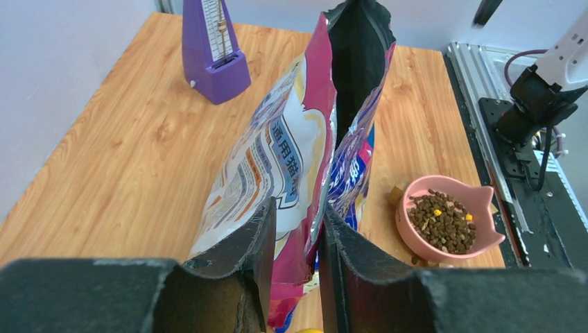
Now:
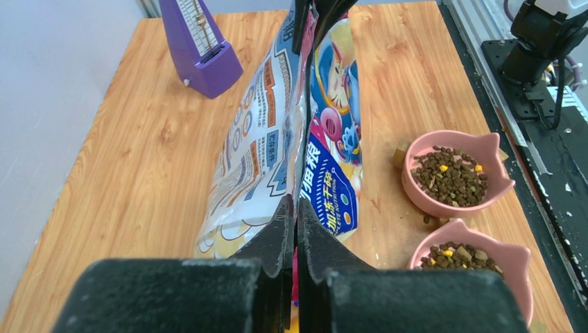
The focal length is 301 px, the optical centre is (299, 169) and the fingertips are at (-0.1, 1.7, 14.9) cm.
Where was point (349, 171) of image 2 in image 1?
[358, 200]
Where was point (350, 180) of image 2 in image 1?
[356, 210]
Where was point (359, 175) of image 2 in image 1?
[362, 206]
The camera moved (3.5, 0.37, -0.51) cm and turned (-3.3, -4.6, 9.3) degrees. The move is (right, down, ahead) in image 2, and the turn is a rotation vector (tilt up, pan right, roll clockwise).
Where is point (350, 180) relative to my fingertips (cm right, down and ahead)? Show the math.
Same point in image 1: (356, 210)
Lens distortion: small
With the camera's turn undone = (356, 210) rotated by (3.3, 4.6, -9.3) degrees = (386, 181)
Shift in x = 386 - 350 = 36 px
Pixels from centre = 386 - 299 = 87 px
Depth = (focal length * move right - pixels from centre * move ahead) / shift = (301 * 3.5 - 87 * (-0.51)) / 36 = (1053.5 - (-44.37)) / 36 = 1097.87 / 36 = 30.5 cm
Right of the camera = (x - centre x) * depth / focal length = (350 - 299) * 30.5 / 301 = 5.2 cm
Down from the camera = (y - centre y) * depth / focal length = (180 - 169) * 30.5 / 301 = 1.1 cm
From the fingertips = (right, down, depth) - fingertips = (5.2, 1.1, 30.5) - (-0.1, 1.7, 14.9) = (5.3, -0.6, 15.6) cm
Between the fingers? no
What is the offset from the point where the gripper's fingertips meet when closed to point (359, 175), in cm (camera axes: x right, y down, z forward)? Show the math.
Same point in image 1: (362, 206)
Lens distortion: small
With the camera's turn undone = (362, 206) rotated by (3.3, 4.6, -9.3) degrees = (391, 176)
Shift in x = 391 - 359 = 32 px
Pixels from centre = 391 - 299 = 92 px
Depth = (focal length * move right - pixels from centre * move ahead) / shift = (301 * 3.5 - 92 * (-0.51)) / 32 = (1053.5 - (-46.92)) / 32 = 1100.42 / 32 = 34.4 cm
Right of the camera = (x - centre x) * depth / focal length = (359 - 299) * 34.4 / 301 = 6.9 cm
Down from the camera = (y - centre y) * depth / focal length = (175 - 169) * 34.4 / 301 = 0.7 cm
From the fingertips = (right, down, depth) - fingertips = (6.9, 0.7, 34.4) - (-0.1, 1.7, 14.9) = (7.0, -1.0, 19.5) cm
Between the fingers? no
